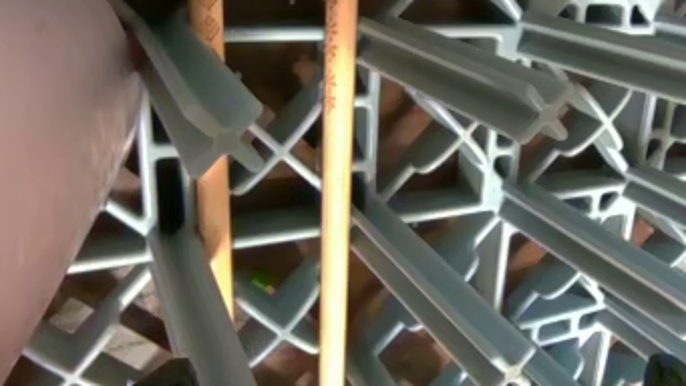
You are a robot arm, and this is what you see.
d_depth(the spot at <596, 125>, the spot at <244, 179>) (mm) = 31
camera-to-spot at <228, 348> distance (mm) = 124
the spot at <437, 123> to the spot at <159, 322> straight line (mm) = 99
